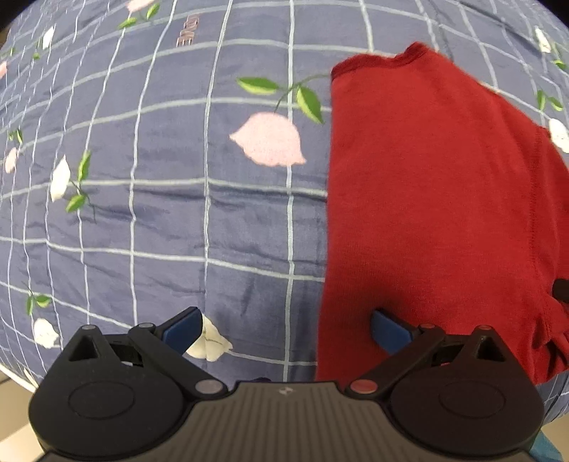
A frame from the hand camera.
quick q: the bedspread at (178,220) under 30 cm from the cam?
yes
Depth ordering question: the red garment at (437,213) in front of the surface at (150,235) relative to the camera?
yes
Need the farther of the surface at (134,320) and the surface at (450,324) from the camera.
surface at (134,320)
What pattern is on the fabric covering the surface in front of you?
It has a grid of pale lines with scattered light-coloured flowers or fruit and green leaves.
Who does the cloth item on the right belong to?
I can't tell from the photo who owns it.
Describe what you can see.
A red piece of clothing or cloth lies folded on a blue-grey patterned bedspread, with the black fingers of your gripper along the bottom of the view.
